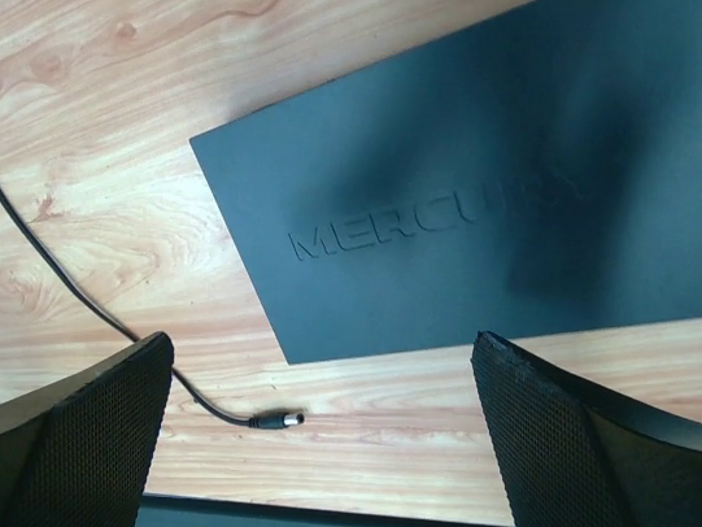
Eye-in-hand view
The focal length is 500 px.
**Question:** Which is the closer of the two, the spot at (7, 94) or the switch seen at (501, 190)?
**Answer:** The switch seen at (501, 190) is nearer the lens.

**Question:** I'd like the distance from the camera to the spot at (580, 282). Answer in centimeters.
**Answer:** It's about 15.7 centimeters away.

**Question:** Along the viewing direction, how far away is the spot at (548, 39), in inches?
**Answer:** About 5.2 inches from the camera.

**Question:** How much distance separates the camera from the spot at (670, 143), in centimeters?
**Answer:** 13.4 centimeters from the camera.

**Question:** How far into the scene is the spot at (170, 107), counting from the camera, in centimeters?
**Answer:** It's roughly 20.7 centimeters from the lens.

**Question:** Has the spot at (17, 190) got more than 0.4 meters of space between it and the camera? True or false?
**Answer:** False.

